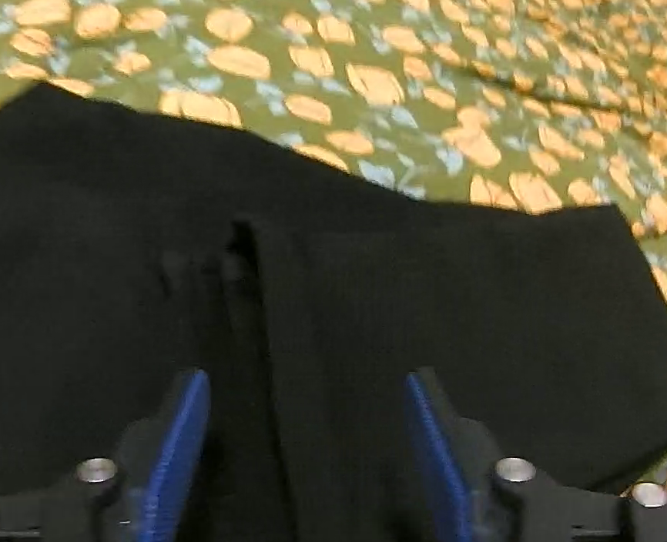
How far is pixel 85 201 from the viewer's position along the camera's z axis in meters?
0.183

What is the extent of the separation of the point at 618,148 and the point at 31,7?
57.3 cm

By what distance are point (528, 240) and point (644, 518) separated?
226 mm

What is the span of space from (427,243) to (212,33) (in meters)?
0.228

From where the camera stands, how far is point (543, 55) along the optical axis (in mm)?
513

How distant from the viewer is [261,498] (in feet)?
0.497

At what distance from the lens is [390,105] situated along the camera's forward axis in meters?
0.339

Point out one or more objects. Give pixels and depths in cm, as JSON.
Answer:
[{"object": "big bed", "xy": [311, 1], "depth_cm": 38.0}, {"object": "black pants", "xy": [3, 332], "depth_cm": 14.3}, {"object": "raised ridge", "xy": [257, 363], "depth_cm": 17.5}]

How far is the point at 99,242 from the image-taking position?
176mm

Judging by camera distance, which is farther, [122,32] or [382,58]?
[382,58]

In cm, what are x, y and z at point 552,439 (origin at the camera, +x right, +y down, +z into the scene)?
(10.8, 8.2, 20.5)

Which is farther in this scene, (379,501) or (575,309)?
(575,309)

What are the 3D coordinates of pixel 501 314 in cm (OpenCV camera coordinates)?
(8.8, 2.3, 23.7)

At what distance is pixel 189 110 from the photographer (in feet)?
0.863

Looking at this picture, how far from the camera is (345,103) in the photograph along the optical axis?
31.9 cm

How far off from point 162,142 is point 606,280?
0.273 metres

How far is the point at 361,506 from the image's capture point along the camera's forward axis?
0.159 m
